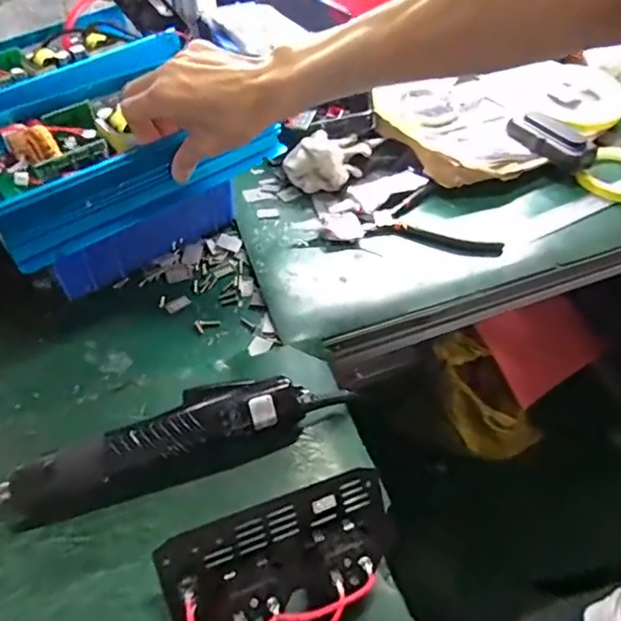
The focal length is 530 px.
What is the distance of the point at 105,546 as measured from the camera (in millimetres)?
367

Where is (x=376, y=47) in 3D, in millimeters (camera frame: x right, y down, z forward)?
(43, -172, 323)

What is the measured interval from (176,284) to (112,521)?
0.698 ft

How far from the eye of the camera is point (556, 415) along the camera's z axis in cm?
108.5

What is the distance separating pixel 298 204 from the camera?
585 millimetres

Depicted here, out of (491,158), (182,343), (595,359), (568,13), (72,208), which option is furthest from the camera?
(595,359)

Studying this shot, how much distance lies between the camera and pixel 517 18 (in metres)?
0.30

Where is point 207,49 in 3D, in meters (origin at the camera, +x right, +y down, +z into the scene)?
(-0.080, -0.201, 0.382)

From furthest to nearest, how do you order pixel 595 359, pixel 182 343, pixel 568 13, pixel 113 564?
pixel 595 359
pixel 182 343
pixel 113 564
pixel 568 13

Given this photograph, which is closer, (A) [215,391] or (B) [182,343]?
(A) [215,391]

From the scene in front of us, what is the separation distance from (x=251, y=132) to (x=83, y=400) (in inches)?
9.74

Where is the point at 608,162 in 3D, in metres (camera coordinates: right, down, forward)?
(0.364, -0.182, 0.622)

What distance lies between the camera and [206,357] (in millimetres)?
458

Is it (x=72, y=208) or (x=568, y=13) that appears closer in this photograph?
(x=568, y=13)

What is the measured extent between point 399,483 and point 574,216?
679mm

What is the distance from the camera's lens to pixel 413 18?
0.998 feet

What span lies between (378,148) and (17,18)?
0.54 metres

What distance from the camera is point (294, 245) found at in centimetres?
54.0

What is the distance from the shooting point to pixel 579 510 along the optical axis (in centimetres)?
106.0

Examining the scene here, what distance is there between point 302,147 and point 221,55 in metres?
0.19

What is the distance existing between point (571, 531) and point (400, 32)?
3.408 feet

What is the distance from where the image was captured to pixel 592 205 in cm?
56.7

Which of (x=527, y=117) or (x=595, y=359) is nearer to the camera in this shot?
(x=527, y=117)
